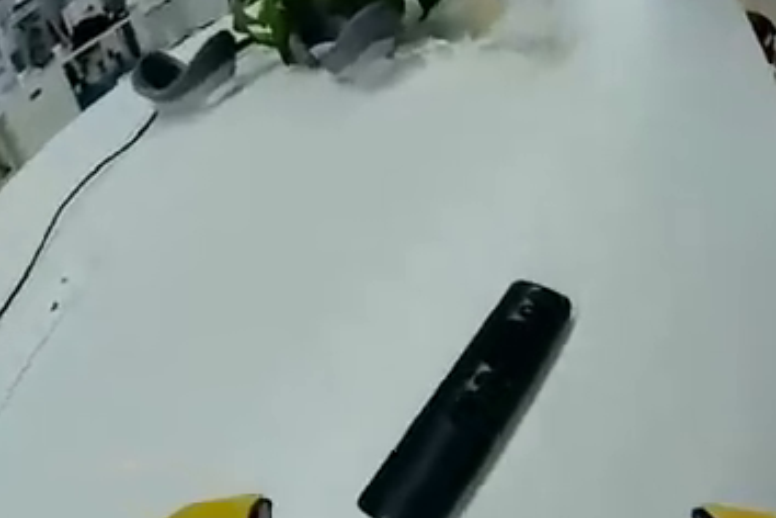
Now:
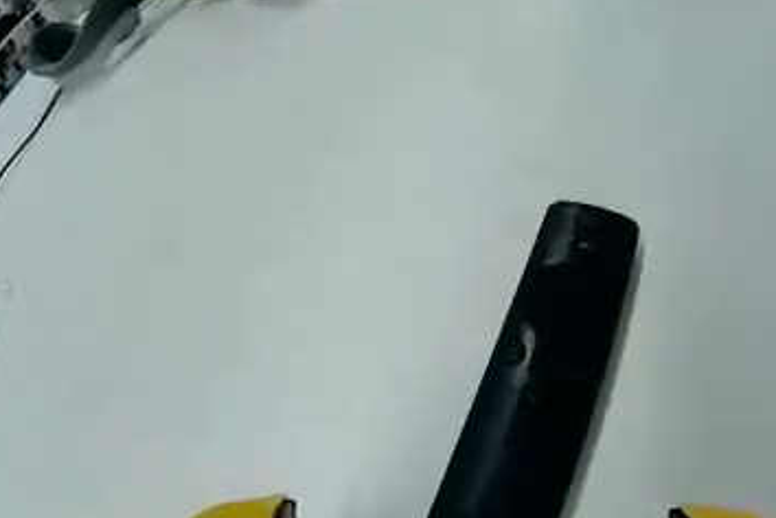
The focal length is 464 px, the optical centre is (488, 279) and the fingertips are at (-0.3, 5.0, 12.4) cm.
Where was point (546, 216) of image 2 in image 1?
[508, 290]
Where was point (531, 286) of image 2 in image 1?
[489, 331]
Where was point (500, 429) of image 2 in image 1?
[450, 413]
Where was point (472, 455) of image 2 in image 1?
[426, 429]
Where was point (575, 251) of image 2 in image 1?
[523, 314]
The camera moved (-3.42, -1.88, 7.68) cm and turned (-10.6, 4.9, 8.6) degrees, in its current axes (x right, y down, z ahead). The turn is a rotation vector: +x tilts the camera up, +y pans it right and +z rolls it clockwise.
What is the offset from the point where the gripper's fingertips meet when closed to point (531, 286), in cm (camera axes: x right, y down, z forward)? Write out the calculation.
Same point in image 1: (489, 331)
Lens distortion: small
Corrected for the turn = (489, 331) rotated by (10.6, -4.9, -8.6) degrees = (451, 247)
Shift in x = 451 - 531 = -80 px
Pixels from centre = 451 - 488 = -37 px
Depth = (focal length × move right - pixels from centre × move ahead) / shift = (464 × (-3.42) - (-37) × 7.68) / (-80) = (-1586.88 - (-284.16)) / (-80) = -1302.72 / (-80) = 16.3 cm
Right of the camera = (x - centre x) × depth / focal length = (531 - 488) × 16.3 / 464 = 1.5 cm
Down from the camera = (y - centre y) × depth / focal length = (286 - 279) × 16.3 / 464 = 0.2 cm
Offset = (right, down, depth) - fingertips = (1.5, 0.2, 16.3) - (-0.3, 5.0, 12.4) = (1.8, -4.8, 3.9) cm
Between the fingers? no
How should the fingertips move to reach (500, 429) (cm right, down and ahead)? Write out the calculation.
Same point in image 1: (450, 413)
Lens distortion: small
Corrected for the turn = (450, 413) rotated by (10.6, -4.9, -8.6) degrees = (426, 332)
Shift in y = 332 - 429 = -97 px
Pixels from centre = 332 - 279 = 53 px
Depth = (focal length × move down - pixels from centre × move ahead) / shift = (464 × (-1.88) - 53 × 7.68) / (-97) = (-872.32 - 407.04) / (-97) = -1279.36 / (-97) = 13.2 cm
Right of the camera = (x - centre x) × depth / focal length = (500 - 488) × 13.2 / 464 = 0.3 cm
Down from the camera = (y - centre y) × depth / focal length = (429 - 279) × 13.2 / 464 = 4.3 cm
Offset = (right, down, depth) - fingertips = (0.3, 4.3, 13.2) - (-0.3, 5.0, 12.4) = (0.6, -0.7, 0.8) cm
Between the fingers? maybe
